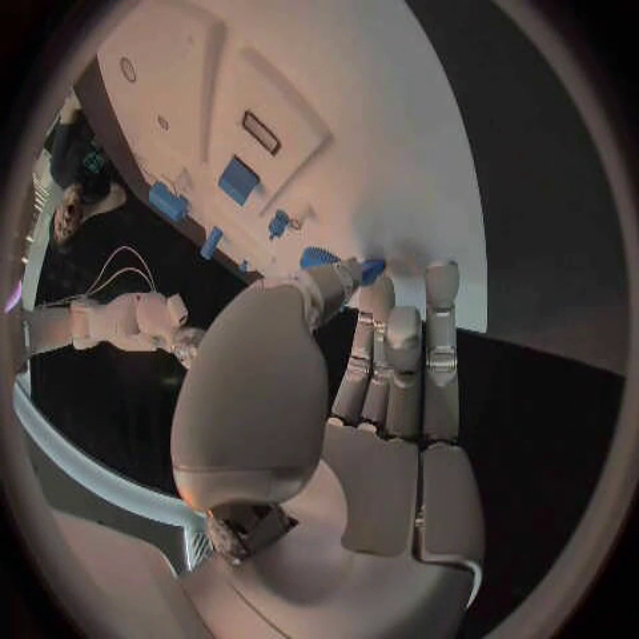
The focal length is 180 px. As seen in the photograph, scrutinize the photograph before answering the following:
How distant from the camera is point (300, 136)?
6.8cm

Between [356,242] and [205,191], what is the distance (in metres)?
0.178

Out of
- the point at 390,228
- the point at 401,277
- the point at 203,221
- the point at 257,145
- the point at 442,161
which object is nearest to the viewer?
the point at 442,161

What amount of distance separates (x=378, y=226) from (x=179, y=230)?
0.683 m

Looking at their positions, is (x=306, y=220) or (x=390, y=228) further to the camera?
(x=306, y=220)

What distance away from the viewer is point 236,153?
91 millimetres

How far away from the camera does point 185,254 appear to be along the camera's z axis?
1.683ft

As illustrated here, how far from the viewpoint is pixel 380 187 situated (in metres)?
0.083

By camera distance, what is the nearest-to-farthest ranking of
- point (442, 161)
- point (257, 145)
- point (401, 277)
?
point (442, 161), point (257, 145), point (401, 277)

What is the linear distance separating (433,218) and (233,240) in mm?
242

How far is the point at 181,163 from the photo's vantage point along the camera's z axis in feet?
0.421

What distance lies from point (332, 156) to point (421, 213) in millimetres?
53

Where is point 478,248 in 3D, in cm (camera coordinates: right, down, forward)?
(8.7, -3.2, 7.5)

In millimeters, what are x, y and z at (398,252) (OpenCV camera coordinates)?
(53, -38, 116)

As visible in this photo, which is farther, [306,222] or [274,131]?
[306,222]

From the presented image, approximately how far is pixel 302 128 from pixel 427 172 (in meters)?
0.059

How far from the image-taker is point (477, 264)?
83 millimetres

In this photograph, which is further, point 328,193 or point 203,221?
point 203,221

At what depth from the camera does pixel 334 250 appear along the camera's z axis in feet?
0.513

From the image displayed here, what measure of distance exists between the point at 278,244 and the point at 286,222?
2.32 inches

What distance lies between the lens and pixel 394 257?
12.3 cm

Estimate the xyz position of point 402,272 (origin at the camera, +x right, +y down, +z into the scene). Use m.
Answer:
(0.062, -0.030, 0.130)

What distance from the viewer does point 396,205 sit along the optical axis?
0.286 ft
